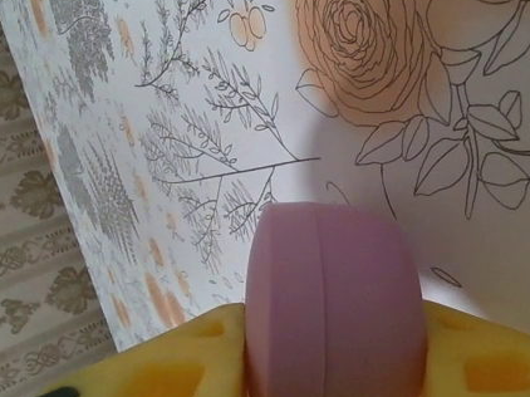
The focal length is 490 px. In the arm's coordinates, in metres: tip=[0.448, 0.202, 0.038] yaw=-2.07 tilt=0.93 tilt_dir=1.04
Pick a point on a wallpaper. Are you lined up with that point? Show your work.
Wallpaper: at (451, 38)
Spot straight below the gripper: (415, 278)
Gap right in the image ≈ 0.005 m
Gap up in the image ≈ 0.053 m
Image right, in the arm's axes = (cos(yaw), sin(yaw)) = (cos(-2.07), sin(-2.07)) = (-0.479, -0.878)
Image up, in the arm's axes = (-sin(yaw), cos(yaw)) = (0.878, -0.479)
Move = gap right · image right + gap up · image up = 0.005 · (-0.479, -0.878) + 0.053 · (0.878, -0.479) = (0.044, -0.030) m
Target = tip + move = (0.448, 0.202) + (0.044, -0.030) = (0.492, 0.172) m
Distance to move = √(0.044² + (-0.030)²) = 0.053 m
Lined up (within 0.02 m)? 0.053 ≥ 0.02, so no
